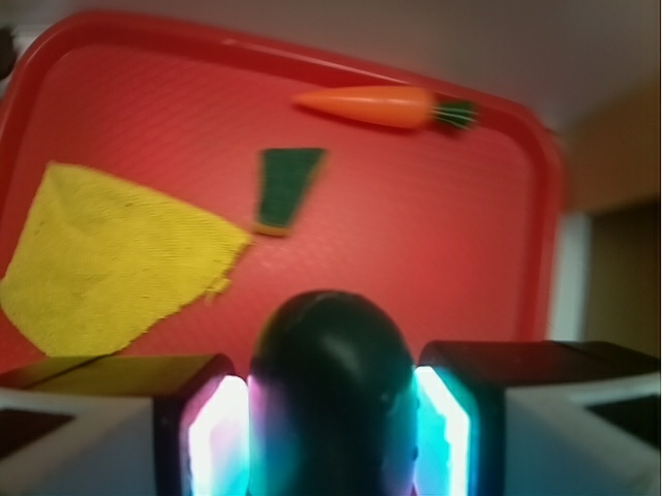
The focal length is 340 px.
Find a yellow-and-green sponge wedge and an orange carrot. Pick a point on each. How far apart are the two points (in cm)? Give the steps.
Yellow-and-green sponge wedge: at (284, 186), depth ≈ 23.1 cm
Orange carrot: at (378, 106), depth ≈ 23.0 cm
Gap across the image ≈ 8.4 cm
Depth gap = 23.1 - 23.0 = 0.1 cm
Straight-line distance = √(gap across the image² + depth gap²) = √(8.4² + 0.1²) = 8.4 cm
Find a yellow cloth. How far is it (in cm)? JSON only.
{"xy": [109, 253], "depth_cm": 21.6}
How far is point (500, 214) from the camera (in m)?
0.251
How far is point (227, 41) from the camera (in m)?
0.220
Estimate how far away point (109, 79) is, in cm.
22.0
